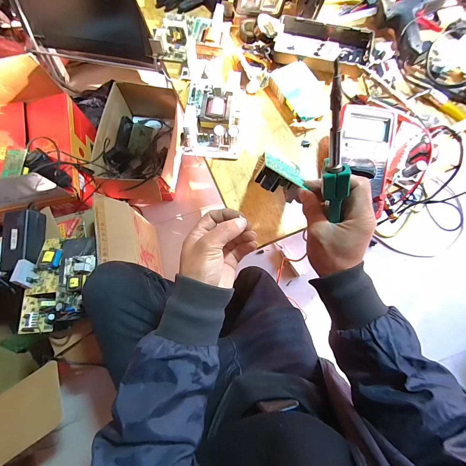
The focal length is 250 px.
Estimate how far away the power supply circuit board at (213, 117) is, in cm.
45.5
